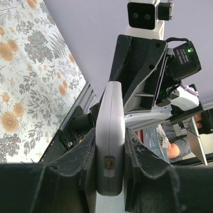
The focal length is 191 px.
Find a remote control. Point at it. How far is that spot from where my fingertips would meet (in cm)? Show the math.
Where the fingertips would meet: at (112, 132), depth ~ 14.9 cm
Remote control: at (110, 110), depth ~ 11.5 cm
Ahead = object depth - fingertip depth = 11.5 - 14.9 = -3.4 cm
Right of the fingertips ~ -0.1 cm
Down from the fingertips ~ -1.7 cm
Total distance = sqrt(ahead**2 + right**2 + down**2) = sqrt((-3.4)**2 + (-0.1)**2 + (-1.7)**2) = 3.8 cm
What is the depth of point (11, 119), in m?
0.39
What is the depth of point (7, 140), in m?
0.37
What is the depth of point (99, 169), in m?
0.11
